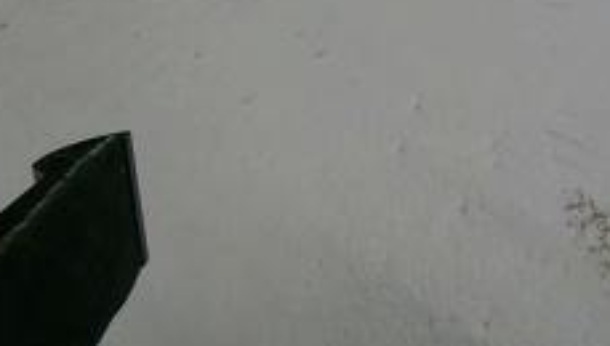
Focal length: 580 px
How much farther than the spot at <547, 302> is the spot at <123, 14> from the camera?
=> 8.4 cm
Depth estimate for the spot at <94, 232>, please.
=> 7.9 cm
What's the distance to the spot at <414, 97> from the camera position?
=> 19.2 cm
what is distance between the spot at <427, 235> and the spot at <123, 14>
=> 14.8 cm
